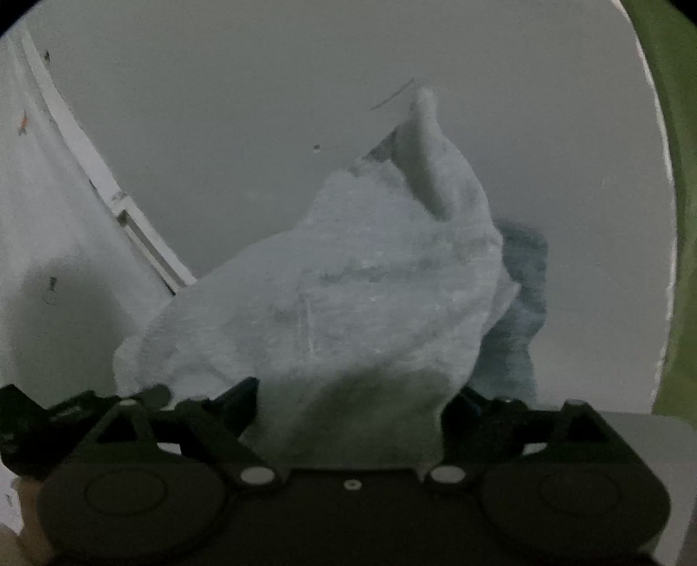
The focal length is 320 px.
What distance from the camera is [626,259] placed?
0.150 meters

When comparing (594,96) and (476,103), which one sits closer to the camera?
(594,96)

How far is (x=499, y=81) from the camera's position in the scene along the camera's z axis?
0.125 m

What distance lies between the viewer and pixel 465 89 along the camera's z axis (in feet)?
0.452

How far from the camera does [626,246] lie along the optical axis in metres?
0.145

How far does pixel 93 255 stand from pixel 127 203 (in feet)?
0.356

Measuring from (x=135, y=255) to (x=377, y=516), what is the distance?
586 millimetres

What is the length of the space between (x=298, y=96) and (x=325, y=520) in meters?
0.234

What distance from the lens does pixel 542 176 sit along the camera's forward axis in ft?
0.494

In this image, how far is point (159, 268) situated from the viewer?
1.609ft

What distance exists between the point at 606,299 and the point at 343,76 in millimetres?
227

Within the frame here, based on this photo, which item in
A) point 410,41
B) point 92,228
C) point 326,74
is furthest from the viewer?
point 92,228

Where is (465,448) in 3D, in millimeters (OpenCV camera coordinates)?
(25, 33, 67)

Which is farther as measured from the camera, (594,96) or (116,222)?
(116,222)

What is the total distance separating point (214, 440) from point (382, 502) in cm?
4.5

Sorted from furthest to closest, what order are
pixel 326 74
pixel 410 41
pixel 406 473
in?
pixel 326 74 > pixel 410 41 > pixel 406 473

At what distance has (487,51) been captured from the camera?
0.378ft

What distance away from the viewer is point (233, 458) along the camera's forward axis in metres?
0.063

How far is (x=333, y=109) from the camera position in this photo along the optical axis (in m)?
0.185

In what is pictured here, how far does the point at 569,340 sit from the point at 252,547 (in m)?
0.259

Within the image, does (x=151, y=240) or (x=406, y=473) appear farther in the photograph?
(x=151, y=240)

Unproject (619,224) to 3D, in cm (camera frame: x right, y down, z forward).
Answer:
(15.2, -4.8, 14.0)

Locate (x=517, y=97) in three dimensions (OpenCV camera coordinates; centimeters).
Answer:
(8.1, -10.7, 12.6)
